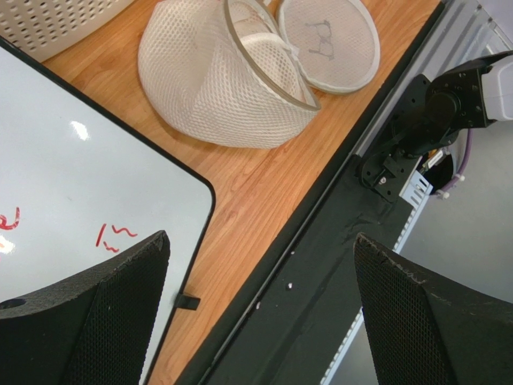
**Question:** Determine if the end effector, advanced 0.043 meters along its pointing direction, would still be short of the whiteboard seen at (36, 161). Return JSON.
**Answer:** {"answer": true}

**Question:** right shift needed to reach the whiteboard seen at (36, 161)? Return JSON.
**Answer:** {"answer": false}

